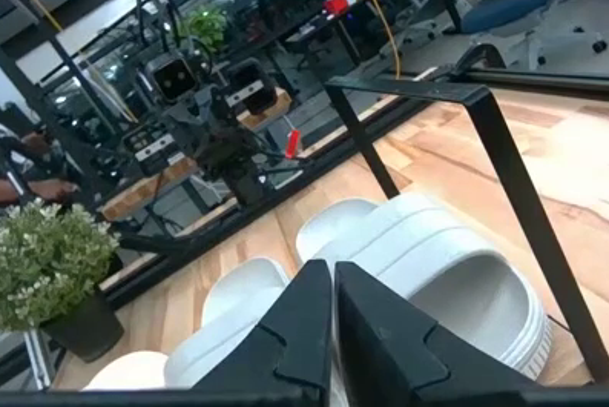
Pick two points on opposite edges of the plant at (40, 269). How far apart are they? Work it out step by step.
Physical size ≈ 14.5 cm
Edge pixels: (25, 207), (52, 319)
Apparent size = √((52 - 25)² + (319 - 207)²) = 115 px
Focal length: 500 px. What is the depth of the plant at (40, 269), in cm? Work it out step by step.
Distance = focal length · physical size / apparent size = 500 · 14.5 / 115 = 63.0 cm
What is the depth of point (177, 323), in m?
0.614
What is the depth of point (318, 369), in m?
0.063
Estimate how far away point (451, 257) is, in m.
0.242
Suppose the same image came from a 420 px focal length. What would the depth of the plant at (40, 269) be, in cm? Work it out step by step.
Distance = focal length · physical size / apparent size = 420 · 14.5 / 115 = 53.0 cm
